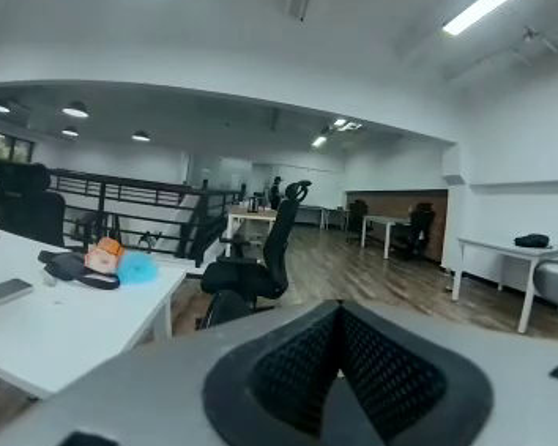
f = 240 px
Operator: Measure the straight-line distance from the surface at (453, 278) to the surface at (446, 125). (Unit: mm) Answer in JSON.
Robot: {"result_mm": 2566}
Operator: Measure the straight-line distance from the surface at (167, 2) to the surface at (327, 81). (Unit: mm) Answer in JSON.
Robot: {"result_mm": 2652}
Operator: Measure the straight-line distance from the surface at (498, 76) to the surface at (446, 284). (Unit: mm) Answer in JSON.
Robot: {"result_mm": 3396}
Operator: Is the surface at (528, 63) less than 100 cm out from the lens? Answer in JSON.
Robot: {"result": false}
